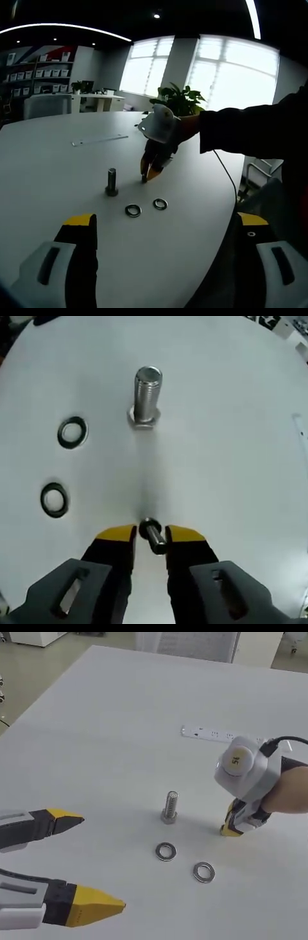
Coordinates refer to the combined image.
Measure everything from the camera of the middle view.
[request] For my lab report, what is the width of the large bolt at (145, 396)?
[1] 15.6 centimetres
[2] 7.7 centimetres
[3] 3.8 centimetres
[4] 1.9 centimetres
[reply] 4
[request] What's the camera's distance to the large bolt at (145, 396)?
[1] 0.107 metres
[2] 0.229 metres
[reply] 1
